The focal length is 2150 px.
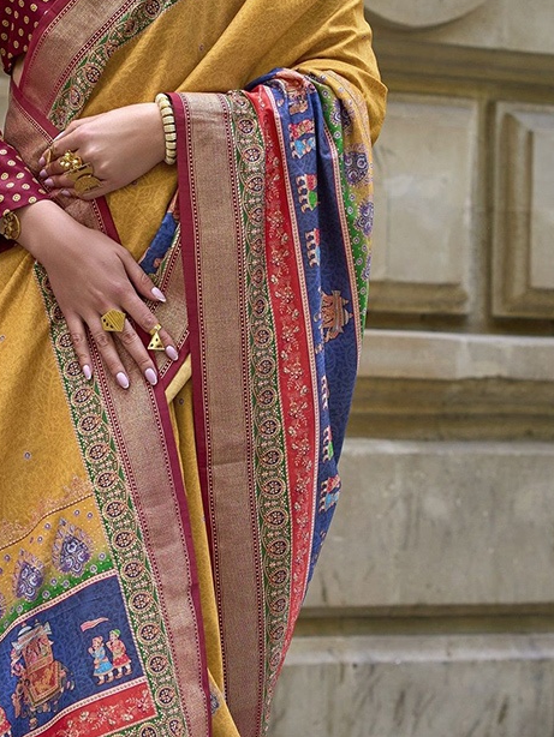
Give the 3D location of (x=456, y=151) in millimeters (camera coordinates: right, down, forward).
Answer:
(523, -633, 6274)

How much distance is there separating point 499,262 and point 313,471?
350 centimetres

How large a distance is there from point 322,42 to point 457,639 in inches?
134

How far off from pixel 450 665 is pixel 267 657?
10.5 feet

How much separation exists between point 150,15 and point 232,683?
919 mm

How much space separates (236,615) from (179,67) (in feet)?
2.47

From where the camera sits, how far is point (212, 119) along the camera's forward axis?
9.48 feet

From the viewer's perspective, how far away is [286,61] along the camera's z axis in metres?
3.02

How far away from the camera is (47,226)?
287cm

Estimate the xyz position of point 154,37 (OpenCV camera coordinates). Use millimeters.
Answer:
(-167, -451, 2921)

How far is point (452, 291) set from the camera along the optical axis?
6.26 m

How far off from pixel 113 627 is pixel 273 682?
12.4 inches

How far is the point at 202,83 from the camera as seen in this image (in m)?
2.95

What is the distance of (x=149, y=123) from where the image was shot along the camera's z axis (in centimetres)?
288

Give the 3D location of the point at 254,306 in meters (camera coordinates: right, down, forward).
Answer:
(-0.03, -0.08, 2.94)

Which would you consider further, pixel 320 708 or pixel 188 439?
pixel 320 708

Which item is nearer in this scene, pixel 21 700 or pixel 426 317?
pixel 21 700

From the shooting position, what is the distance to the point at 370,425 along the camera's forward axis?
610cm

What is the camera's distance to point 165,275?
292 cm

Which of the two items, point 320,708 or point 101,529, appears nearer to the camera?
point 101,529

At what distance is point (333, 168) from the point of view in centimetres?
299
